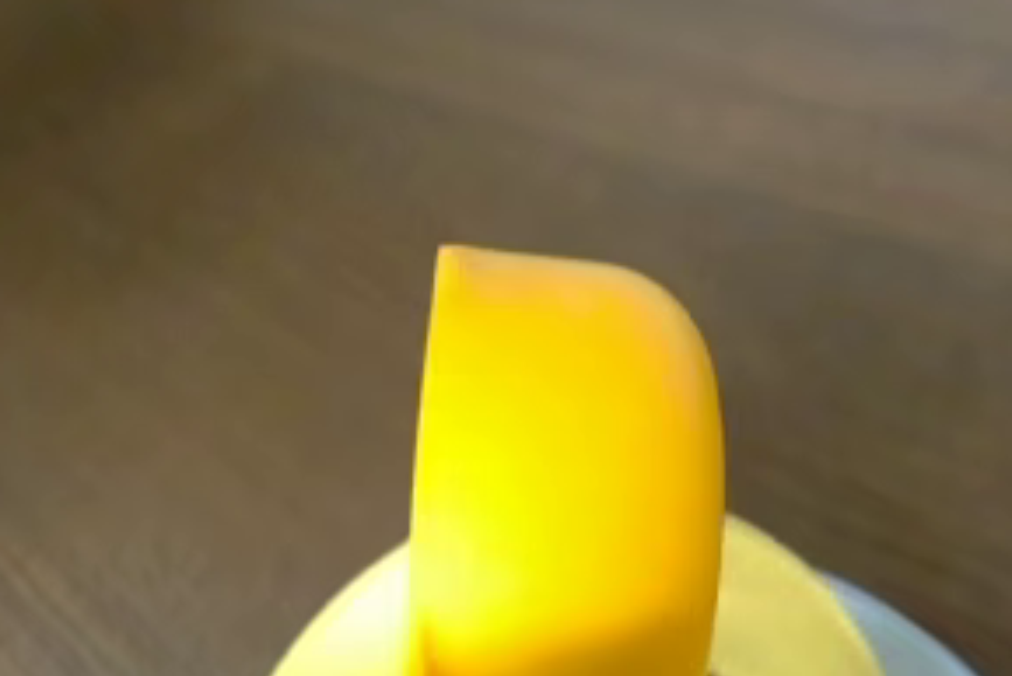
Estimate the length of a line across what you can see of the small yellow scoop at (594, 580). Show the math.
Physical size ≈ 2.8 cm
Opposite edges: (412, 570), (716, 587)
Apparent size = sqrt((716 - 412)^2 + (587 - 570)^2) = 304 px
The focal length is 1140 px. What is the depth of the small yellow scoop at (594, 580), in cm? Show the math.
Distance = focal length * physical size / apparent size = 1140 * 2.8 / 304 = 10.5 cm
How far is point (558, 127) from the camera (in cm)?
42.4
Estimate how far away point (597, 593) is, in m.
0.101
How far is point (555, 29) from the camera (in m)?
0.463
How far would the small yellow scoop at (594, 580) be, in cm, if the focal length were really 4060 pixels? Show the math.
Distance = focal length * physical size / apparent size = 4060 * 2.8 / 304 = 37.4 cm
